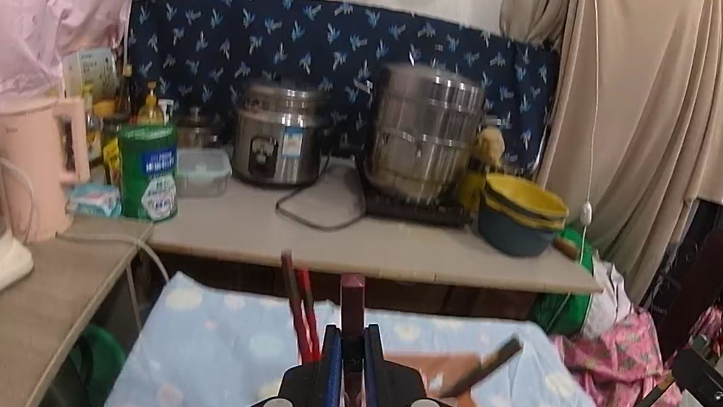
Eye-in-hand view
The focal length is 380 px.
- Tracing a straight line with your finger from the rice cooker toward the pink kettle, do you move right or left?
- left
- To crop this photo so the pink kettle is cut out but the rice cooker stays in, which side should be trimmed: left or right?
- left
